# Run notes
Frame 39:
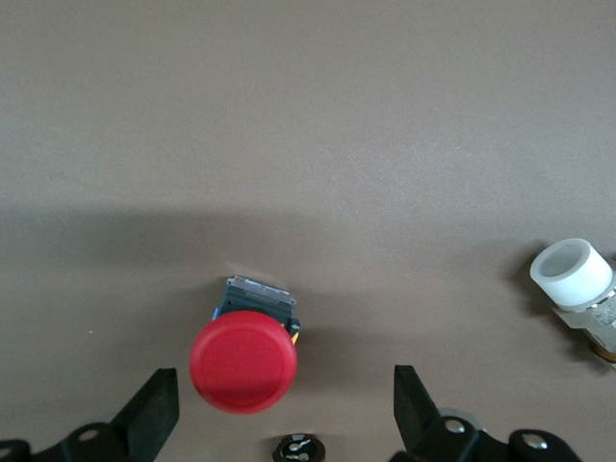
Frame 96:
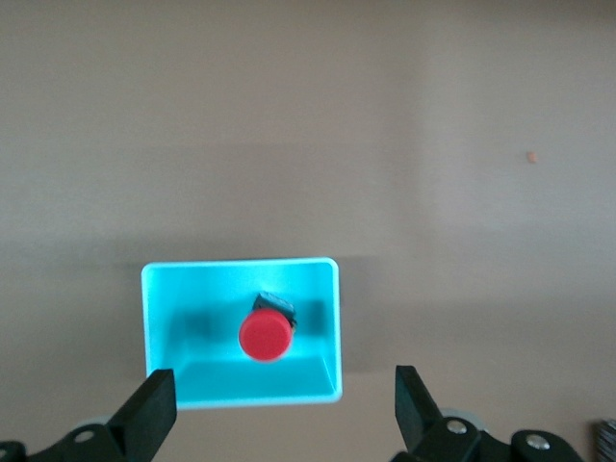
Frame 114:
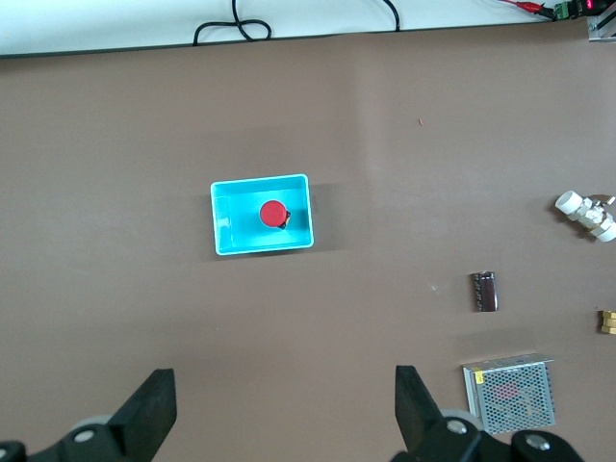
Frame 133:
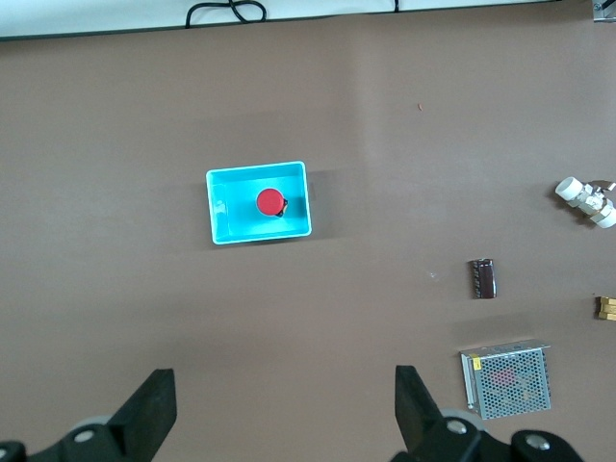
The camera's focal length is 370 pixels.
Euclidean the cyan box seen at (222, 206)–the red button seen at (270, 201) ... 0.11 m
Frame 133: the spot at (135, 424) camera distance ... 0.12 m
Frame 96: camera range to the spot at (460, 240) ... 0.35 m
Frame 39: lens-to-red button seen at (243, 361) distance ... 0.13 m
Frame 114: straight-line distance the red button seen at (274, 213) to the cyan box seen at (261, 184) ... 0.07 m
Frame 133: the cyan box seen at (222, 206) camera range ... 0.59 m
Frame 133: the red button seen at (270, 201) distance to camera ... 0.52 m
